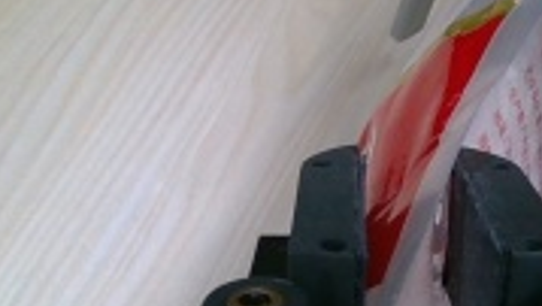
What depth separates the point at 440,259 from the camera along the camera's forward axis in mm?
109

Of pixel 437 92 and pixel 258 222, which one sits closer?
pixel 437 92

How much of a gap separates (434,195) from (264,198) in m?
0.239

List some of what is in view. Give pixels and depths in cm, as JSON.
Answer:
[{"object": "bag", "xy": [510, 71], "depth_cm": 12.5}]

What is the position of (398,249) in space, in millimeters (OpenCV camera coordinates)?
(21, 16, 104)

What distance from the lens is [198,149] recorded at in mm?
360

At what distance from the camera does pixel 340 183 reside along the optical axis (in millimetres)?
102

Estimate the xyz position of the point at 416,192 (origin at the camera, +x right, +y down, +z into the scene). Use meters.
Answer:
(0.025, 0.007, 0.109)

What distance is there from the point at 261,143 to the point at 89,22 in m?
0.128

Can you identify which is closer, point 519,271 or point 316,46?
point 519,271

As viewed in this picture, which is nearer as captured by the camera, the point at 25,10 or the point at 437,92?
the point at 437,92

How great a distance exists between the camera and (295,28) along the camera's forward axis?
40.3 cm

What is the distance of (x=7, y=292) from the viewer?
0.320m

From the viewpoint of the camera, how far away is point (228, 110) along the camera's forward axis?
1.222 ft

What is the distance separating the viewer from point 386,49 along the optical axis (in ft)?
1.296

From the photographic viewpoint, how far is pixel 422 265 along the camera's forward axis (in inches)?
4.12

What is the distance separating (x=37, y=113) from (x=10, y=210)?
0.058m
